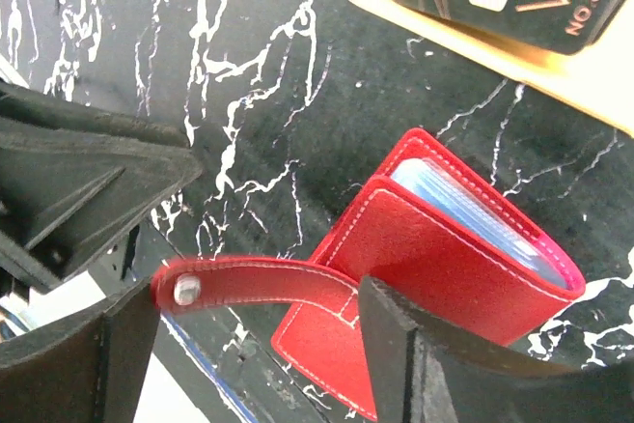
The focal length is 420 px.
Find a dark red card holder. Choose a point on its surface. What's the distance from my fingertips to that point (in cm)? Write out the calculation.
Where the fingertips would meet: pixel (257, 285), depth ~ 14.9 cm
Dark red card holder: pixel (394, 240), depth ~ 13.8 cm
Forward = object depth - fingertip depth = 13.8 - 14.9 = -1.1 cm
Right of the fingertips ~ 4.6 cm
Down from the fingertips ~ -1.6 cm
Distance = sqrt(forward**2 + right**2 + down**2) = sqrt((-1.1)**2 + 4.6**2 + (-1.6)**2) = 5.0 cm
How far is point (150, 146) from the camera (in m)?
0.17
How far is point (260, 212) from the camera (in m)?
0.23
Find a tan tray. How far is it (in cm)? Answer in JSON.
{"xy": [620, 81], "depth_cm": 11.3}
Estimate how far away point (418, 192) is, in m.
0.14
